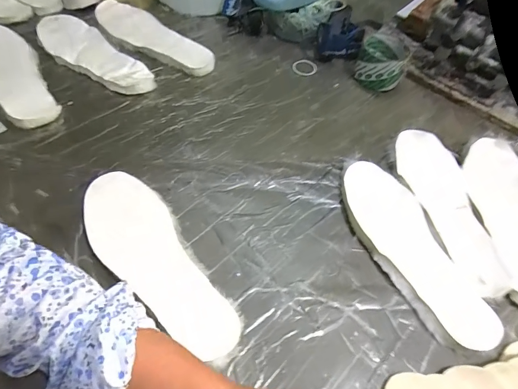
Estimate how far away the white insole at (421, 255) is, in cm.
42.1
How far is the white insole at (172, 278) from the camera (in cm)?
38.1
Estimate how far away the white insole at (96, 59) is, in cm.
57.7
